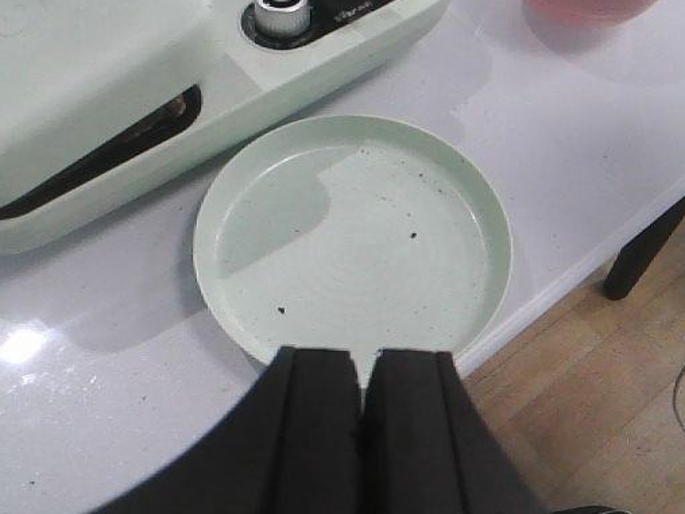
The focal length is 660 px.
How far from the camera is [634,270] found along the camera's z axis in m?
1.15

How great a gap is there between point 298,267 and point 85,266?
0.402 feet

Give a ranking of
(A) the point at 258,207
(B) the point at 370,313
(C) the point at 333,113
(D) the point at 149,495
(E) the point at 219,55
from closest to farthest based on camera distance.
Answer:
(D) the point at 149,495
(E) the point at 219,55
(B) the point at 370,313
(A) the point at 258,207
(C) the point at 333,113

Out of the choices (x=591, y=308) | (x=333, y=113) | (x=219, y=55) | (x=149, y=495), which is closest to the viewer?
(x=149, y=495)

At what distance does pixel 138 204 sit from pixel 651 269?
3.729ft

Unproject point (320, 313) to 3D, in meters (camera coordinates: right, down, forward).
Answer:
(-0.013, 0.032, 0.375)

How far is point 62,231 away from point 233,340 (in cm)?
11.0

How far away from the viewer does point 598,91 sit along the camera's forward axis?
47.3 cm

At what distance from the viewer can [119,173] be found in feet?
1.16

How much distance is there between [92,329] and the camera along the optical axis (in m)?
0.37

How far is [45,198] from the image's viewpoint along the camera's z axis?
1.114 feet

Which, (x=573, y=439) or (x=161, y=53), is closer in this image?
(x=161, y=53)

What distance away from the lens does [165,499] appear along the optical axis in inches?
2.91

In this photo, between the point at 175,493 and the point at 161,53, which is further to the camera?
the point at 161,53

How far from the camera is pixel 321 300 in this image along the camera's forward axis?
0.38 m

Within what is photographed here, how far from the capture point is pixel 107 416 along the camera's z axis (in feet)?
1.14

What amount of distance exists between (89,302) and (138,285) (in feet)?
0.09

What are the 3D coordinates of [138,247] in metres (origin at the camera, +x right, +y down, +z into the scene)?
(-0.121, -0.006, 0.397)

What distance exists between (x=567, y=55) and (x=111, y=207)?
0.34 m

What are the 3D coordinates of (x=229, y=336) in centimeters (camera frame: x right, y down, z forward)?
(-5.9, 4.2, 34.9)

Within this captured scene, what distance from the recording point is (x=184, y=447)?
341 millimetres

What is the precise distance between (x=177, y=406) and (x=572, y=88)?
345mm

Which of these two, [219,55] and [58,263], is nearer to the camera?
[219,55]
